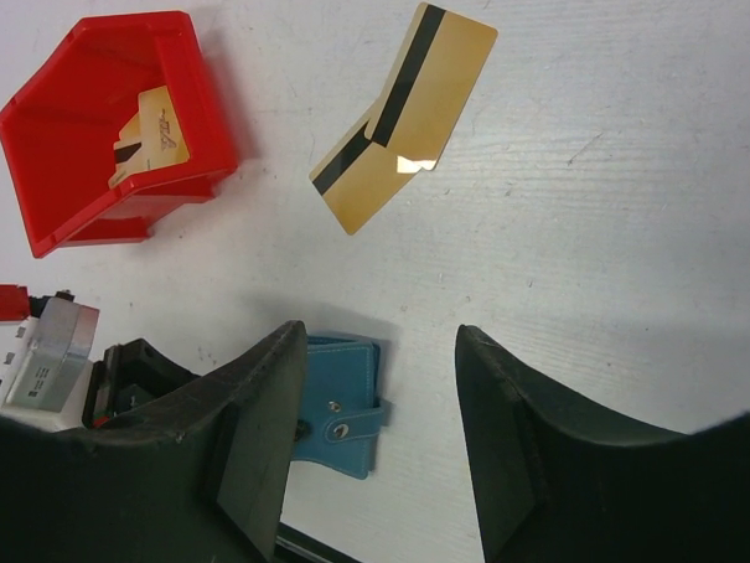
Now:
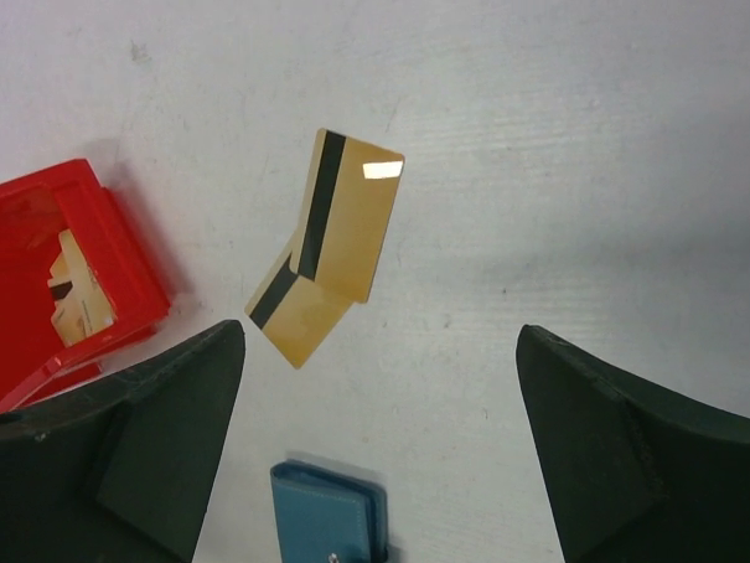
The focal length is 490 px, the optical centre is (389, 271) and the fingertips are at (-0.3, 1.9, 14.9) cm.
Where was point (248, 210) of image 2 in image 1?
[333, 78]
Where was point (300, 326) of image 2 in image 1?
[362, 192]
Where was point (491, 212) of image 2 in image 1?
[571, 85]
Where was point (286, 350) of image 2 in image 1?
[343, 216]
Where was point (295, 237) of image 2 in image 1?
[376, 105]
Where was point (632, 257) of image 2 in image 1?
[699, 131]
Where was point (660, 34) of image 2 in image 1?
out of view
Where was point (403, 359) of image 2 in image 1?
[459, 226]
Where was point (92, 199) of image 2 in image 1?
[188, 50]
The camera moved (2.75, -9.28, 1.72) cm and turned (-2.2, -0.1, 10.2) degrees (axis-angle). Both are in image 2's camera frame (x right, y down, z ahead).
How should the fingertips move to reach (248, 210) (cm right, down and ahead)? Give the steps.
Match in image 1: (333, 78)
Lens distortion: small
Without the rotation = (333, 78) rotated by (2.2, 0.1, -10.2) degrees = (298, 69)
Parallax in y = 69 − 210 = -141 px
Pixels from centre = 69 − 271 = -202 px
Depth = (focal length × move down − pixels from centre × move ahead) / parallax = (490 × (-9.28) − (-202) × 1.72) / (-141) = (-4547.2 − (-347.44)) / (-141) = -4199.76 / (-141) = 29.8 cm
Right of the camera = (x − centre x) × depth / focal length = (248 − 389) × 29.8 / 490 = -8.6 cm
Down from the camera = (y − centre y) × depth / focal length = (210 − 271) × 29.8 / 490 = -3.7 cm
Offset = (right, down, depth) − fingertips = (-8.6, -3.7, 29.8) − (-0.3, 1.9, 14.9) = (-8.3, -5.6, 14.9) cm
Is that point where the fingertips would close? no
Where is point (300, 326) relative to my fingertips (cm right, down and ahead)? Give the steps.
Match in image 1: (362, 192)
Lens distortion: small
Without the rotation = (362, 192) rotated by (2.2, 0.1, -10.2) degrees = (347, 179)
Parallax in y = 179 − 326 = -147 px
Pixels from centre = 179 − 271 = -92 px
Depth = (focal length × move down − pixels from centre × move ahead) / parallax = (490 × (-9.28) − (-92) × 1.72) / (-147) = (-4547.2 − (-158.24)) / (-147) = -4388.96 / (-147) = 29.9 cm
Right of the camera = (x − centre x) × depth / focal length = (300 − 389) × 29.9 / 490 = -5.4 cm
Down from the camera = (y − centre y) × depth / focal length = (326 − 271) × 29.9 / 490 = 3.4 cm
Offset = (right, down, depth) − fingertips = (-5.4, 3.4, 29.9) − (-0.3, 1.9, 14.9) = (-5.1, 1.5, 15.0) cm
Is that point where the fingertips would close? no
